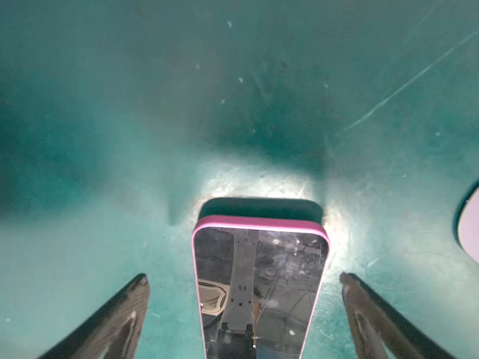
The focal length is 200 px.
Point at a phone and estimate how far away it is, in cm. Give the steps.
Location: (259, 258)
Edge pixels: (196, 287), (320, 287)
Apparent size = 320 - 196 = 124 px
True size: about 7.2 cm
Distance from the camera = focal length * true size / apparent size = 200 * 7.2 / 124 = 11.6 cm
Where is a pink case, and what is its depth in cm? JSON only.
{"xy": [211, 221], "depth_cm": 10.1}
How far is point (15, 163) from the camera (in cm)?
10.2
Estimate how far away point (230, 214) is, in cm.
10.8
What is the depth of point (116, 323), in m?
0.07
